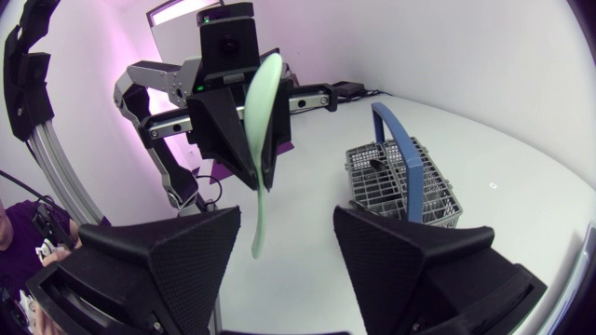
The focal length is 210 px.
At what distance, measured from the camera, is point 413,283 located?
4.3 cm

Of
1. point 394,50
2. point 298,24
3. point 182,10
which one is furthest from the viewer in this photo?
point 182,10

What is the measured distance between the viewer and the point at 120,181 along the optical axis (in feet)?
4.157

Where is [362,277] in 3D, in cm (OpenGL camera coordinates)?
(3.1, -5.1, -7.4)

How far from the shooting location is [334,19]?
1.023m

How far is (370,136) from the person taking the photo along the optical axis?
0.671 metres

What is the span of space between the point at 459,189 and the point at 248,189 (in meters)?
0.580

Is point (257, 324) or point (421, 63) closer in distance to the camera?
point (257, 324)

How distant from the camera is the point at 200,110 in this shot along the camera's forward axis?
13.0 cm

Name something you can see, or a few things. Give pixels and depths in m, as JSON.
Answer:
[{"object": "blue handle", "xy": [414, 177], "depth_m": 0.175}]

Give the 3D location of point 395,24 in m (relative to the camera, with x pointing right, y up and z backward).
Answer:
(0.437, 0.546, -0.669)

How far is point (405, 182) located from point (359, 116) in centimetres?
61.1

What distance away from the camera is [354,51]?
1034 millimetres

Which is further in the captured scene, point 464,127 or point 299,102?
point 464,127

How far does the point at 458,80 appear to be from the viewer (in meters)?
0.525

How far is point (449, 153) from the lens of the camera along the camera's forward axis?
0.451 meters

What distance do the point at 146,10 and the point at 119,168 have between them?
178.9cm

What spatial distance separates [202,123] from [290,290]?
313 mm
